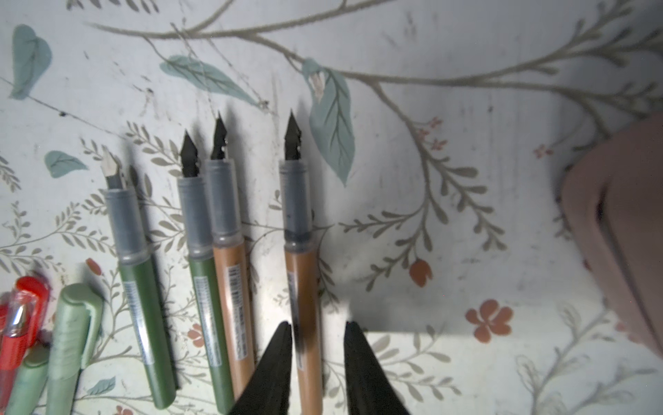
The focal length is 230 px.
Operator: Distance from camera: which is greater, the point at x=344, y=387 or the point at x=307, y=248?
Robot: the point at x=344, y=387
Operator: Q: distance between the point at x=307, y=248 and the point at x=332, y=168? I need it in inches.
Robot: 1.1 inches
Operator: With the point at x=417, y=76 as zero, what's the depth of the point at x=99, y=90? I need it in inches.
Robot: 0.8 inches
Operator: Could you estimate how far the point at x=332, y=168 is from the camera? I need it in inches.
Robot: 3.3 inches
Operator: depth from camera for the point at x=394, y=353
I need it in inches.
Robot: 3.8 inches
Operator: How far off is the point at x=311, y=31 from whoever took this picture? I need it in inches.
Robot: 2.9 inches
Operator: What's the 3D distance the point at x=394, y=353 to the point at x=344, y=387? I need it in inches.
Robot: 1.2 inches
